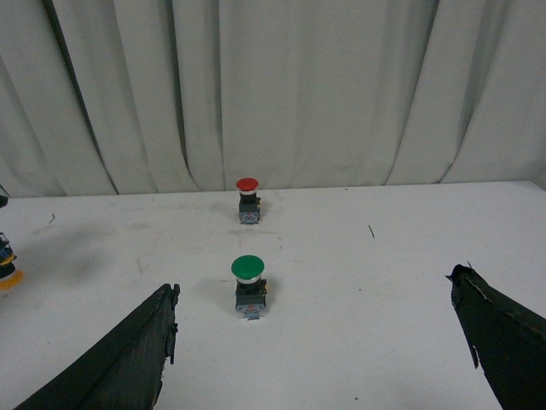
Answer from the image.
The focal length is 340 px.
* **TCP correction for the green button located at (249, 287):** left by 1 inch / down by 8 inches
